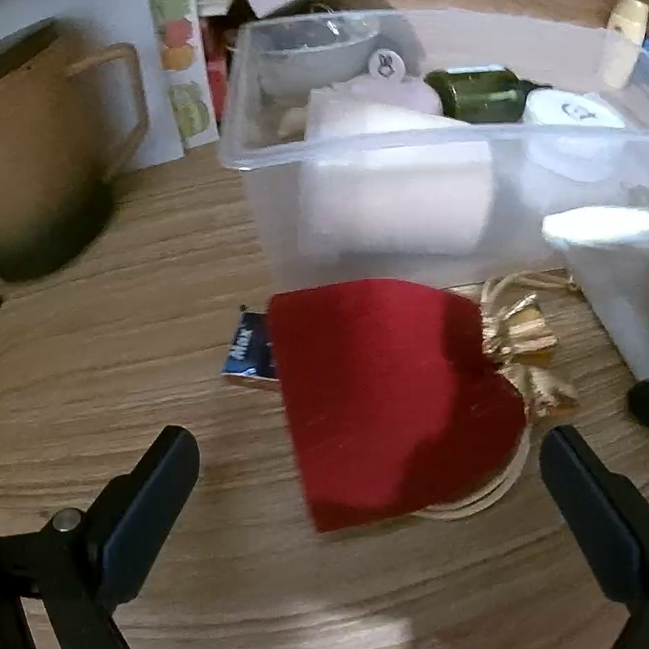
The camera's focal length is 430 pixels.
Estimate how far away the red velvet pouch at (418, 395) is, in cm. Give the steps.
True span ≈ 6.5 cm
Edge pixels: (286, 423), (504, 377)
Span in pixels = √((504 − 286)² + (423 − 377)²) = 223 px
Depth = focal length × true span ÷ span in pixels = 430 × 6.5 ÷ 223 = 12.5 cm
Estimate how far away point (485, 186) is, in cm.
13.0
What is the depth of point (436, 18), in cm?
20.9
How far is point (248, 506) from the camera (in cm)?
11.7
